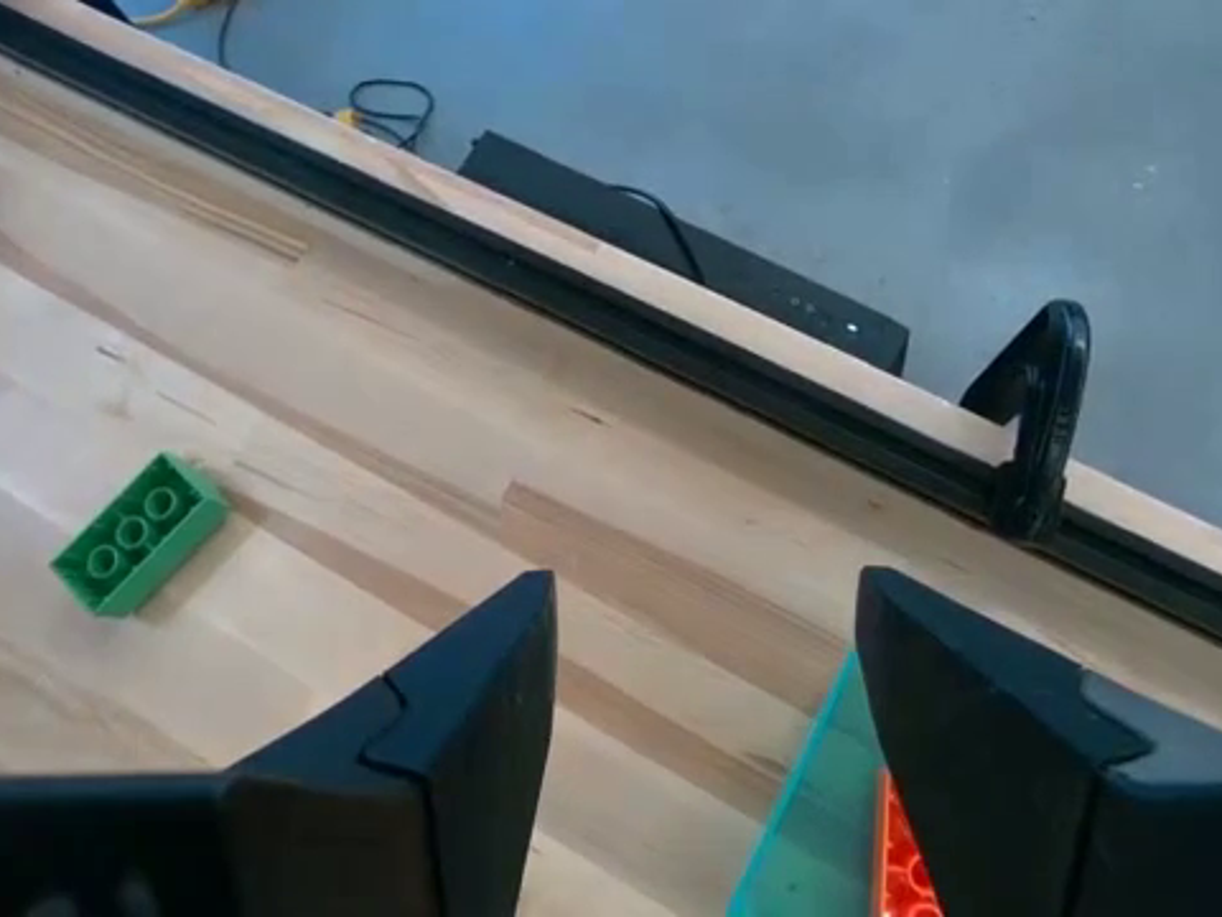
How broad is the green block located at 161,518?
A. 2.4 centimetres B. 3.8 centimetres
B. 3.8 centimetres
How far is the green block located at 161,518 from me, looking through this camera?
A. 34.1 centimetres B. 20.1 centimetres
A. 34.1 centimetres
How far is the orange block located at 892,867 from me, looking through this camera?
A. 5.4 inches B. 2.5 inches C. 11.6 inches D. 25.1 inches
C. 11.6 inches
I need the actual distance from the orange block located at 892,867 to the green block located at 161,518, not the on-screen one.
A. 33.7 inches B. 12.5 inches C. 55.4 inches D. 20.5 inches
B. 12.5 inches
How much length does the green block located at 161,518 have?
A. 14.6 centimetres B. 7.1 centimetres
B. 7.1 centimetres
